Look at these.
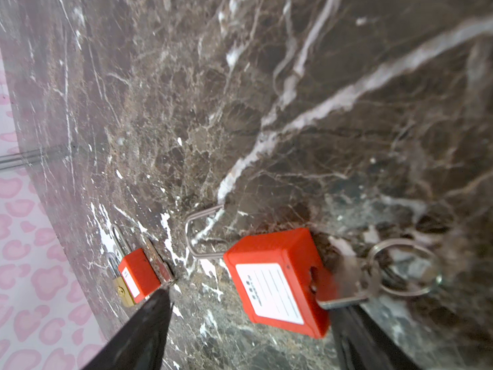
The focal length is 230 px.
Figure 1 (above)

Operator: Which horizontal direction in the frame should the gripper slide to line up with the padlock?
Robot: left
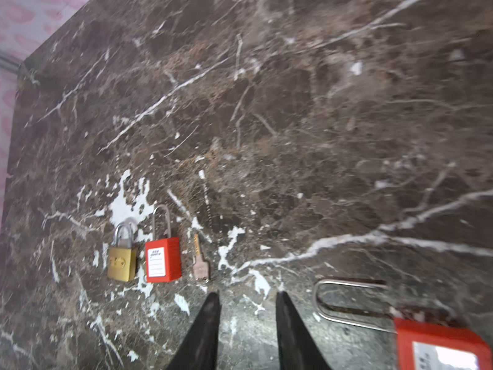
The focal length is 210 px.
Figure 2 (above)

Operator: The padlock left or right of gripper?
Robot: left
